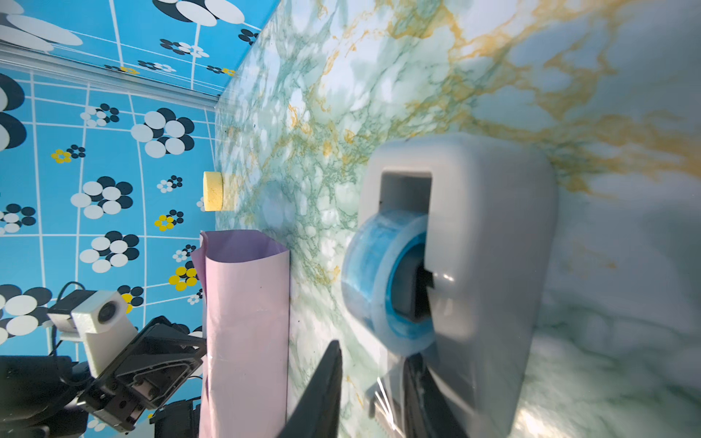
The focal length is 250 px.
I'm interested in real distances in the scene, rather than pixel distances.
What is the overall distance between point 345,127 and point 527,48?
128 millimetres

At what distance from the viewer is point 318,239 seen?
0.232 m

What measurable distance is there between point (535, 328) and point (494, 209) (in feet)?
0.196

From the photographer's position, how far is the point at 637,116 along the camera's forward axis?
7.3 centimetres

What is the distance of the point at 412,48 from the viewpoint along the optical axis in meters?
0.140

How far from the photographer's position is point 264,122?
0.357 meters

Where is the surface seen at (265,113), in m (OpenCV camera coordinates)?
(-0.152, -0.135, 0.352)

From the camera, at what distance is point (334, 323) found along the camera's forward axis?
8.34 inches

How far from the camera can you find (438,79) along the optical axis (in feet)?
0.415

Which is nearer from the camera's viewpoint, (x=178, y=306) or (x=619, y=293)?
(x=619, y=293)

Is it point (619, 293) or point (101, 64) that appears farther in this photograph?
point (101, 64)

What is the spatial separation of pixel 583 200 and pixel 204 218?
963 millimetres

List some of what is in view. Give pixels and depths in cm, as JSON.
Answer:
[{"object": "grey tape dispenser", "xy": [493, 265], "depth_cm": 7.0}, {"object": "blue roll", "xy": [375, 273], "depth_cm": 7.3}]

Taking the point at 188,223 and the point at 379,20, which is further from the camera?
the point at 188,223

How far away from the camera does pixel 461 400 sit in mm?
87

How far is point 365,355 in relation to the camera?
0.587 ft

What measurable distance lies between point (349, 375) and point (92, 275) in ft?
2.900

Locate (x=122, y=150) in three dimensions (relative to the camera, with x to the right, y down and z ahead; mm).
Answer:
(-693, -162, 680)
